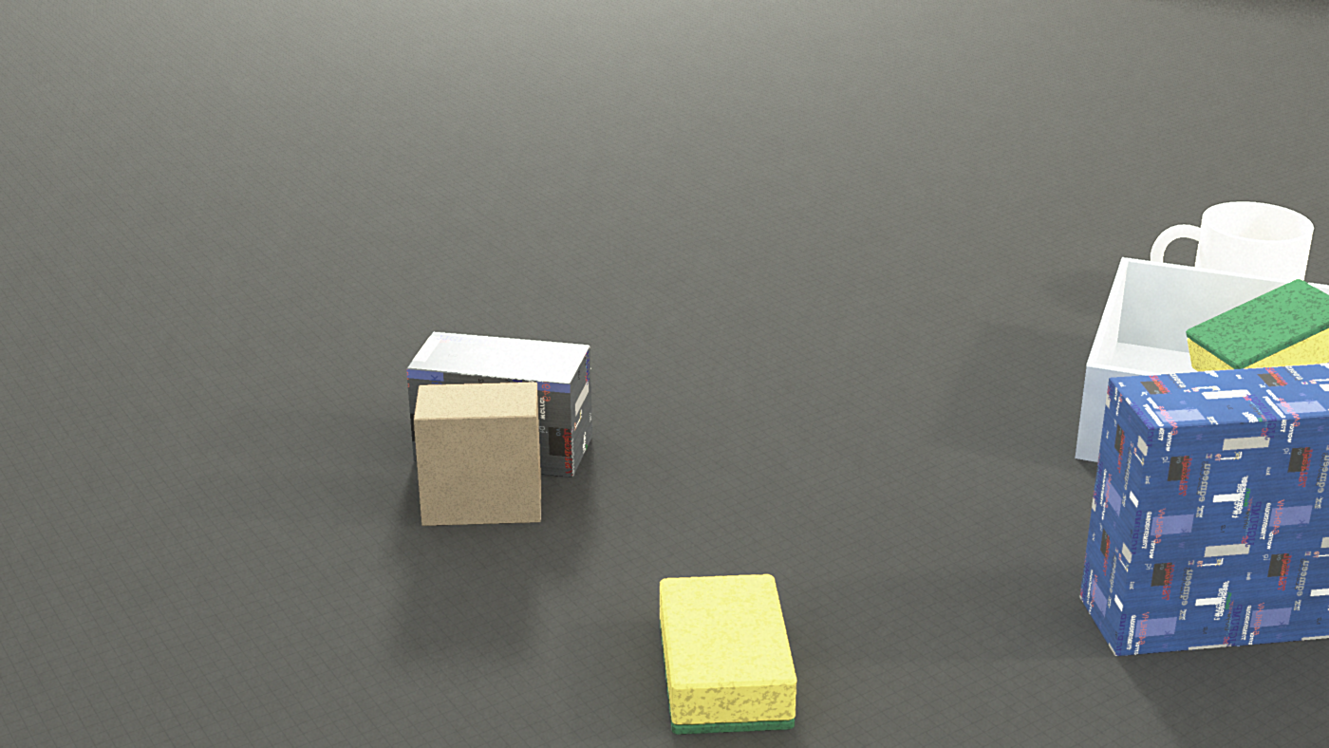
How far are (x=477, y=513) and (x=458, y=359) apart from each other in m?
0.119

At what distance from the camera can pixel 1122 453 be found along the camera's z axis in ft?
3.286

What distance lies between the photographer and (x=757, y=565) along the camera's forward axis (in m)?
1.121

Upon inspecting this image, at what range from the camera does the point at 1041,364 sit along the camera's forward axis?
1373 millimetres

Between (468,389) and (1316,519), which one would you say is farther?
(468,389)

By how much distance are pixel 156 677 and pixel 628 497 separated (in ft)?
1.117

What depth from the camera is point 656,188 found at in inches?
67.45

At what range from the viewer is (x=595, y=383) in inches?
52.94

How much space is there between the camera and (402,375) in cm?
135.8

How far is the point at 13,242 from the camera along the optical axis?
5.228ft

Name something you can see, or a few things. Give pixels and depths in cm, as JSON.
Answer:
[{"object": "box", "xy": [478, 454], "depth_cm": 113.9}]

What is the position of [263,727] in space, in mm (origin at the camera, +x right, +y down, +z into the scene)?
(-227, 200, 976)

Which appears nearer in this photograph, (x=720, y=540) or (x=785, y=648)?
(x=785, y=648)

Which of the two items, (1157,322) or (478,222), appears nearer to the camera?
(1157,322)

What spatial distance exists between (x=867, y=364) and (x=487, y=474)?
36.7 cm

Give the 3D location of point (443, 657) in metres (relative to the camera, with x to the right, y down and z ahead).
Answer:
(-0.132, 0.170, 1.034)

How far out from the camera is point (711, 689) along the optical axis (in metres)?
0.956

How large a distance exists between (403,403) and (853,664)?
0.451m
